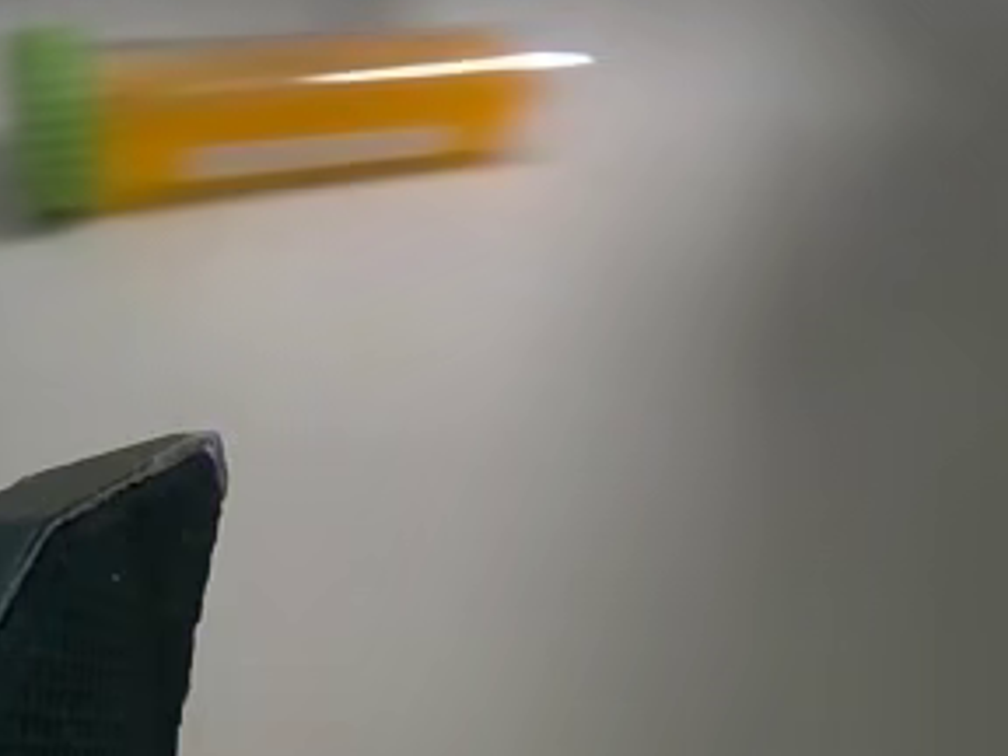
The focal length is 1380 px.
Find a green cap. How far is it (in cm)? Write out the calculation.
Position in the image: (50, 61)
Endpoints: (47, 31), (65, 215)
Span in the image = √((65 - 47)² + (215 - 31)²) = 185 px
Physical span ≈ 3.3 cm
Distance = focal length × physical span / span in the image = 1380 × 3.3 / 185 = 24.6 cm
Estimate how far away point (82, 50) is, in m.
0.25
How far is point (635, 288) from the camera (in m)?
0.27
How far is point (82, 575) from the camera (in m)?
0.08
